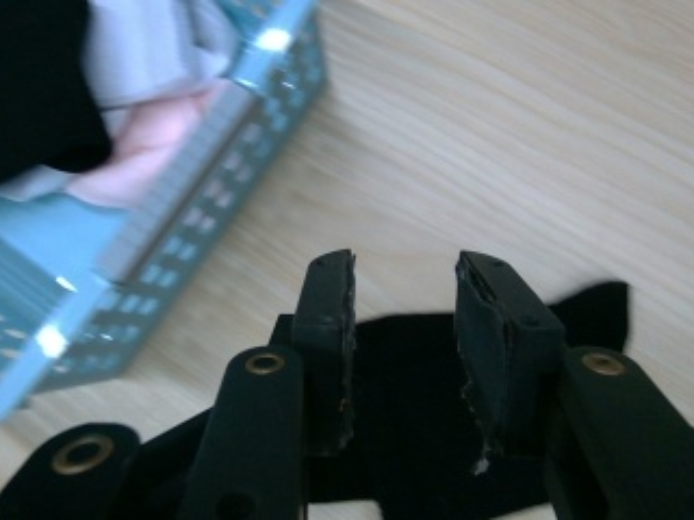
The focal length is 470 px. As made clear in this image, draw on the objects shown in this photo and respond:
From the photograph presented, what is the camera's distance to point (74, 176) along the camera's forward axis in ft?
0.778

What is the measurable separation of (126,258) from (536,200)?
0.600ft

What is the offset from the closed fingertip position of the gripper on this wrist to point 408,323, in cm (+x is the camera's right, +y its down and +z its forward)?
(1.7, 2.4, 11.3)

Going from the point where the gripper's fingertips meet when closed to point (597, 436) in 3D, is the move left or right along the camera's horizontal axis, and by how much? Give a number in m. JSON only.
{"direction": "right", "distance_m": 0.017}

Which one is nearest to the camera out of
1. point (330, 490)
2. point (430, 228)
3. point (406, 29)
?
point (330, 490)

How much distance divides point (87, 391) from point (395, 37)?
0.241m

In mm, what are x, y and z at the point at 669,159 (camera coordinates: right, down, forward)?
(159, -50, 225)

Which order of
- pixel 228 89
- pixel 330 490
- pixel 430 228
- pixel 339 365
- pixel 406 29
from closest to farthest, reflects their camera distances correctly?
pixel 339 365
pixel 228 89
pixel 330 490
pixel 430 228
pixel 406 29

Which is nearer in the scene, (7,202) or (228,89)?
(228,89)

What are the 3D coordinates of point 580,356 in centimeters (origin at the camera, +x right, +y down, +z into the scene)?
(3.5, 1.5, 7.0)

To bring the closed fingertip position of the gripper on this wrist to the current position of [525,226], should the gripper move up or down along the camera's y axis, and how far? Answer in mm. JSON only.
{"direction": "up", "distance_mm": 23}

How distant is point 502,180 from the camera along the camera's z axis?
232 millimetres

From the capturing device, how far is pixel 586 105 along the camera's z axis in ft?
0.771

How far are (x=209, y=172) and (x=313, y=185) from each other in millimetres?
81

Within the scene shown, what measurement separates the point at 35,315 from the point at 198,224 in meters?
0.105

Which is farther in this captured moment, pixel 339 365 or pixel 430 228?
pixel 430 228

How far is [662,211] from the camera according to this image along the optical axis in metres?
0.221

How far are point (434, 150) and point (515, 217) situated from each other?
52mm

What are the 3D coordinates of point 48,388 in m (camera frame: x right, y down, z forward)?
(-0.116, 0.050, 0.187)

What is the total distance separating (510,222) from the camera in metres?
0.228

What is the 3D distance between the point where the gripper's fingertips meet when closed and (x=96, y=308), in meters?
0.106

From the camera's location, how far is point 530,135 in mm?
235

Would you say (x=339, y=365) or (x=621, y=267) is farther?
(x=621, y=267)

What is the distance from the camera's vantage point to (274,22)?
168mm

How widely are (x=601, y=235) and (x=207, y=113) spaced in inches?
7.27

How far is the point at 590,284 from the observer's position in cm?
21.9

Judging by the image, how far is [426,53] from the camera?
0.249m
